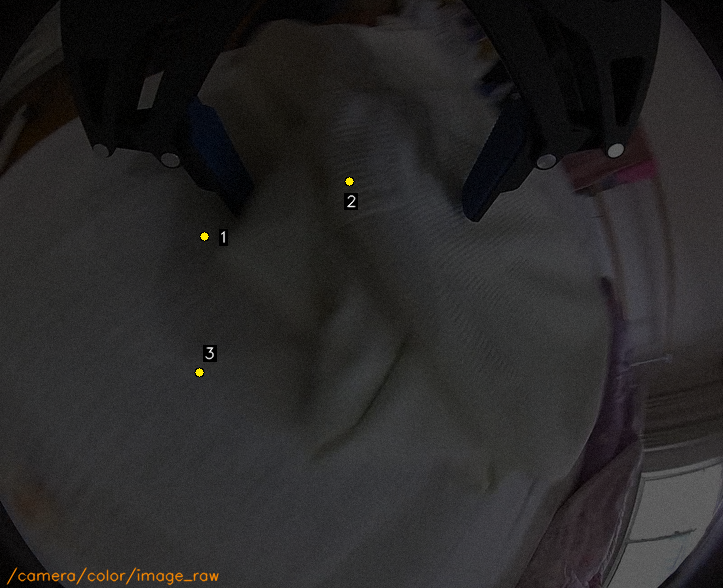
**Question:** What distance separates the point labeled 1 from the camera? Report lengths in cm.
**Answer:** 9.2 cm

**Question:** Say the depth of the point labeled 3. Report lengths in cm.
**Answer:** 8.2 cm

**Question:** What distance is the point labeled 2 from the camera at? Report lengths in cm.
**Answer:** 9.1 cm

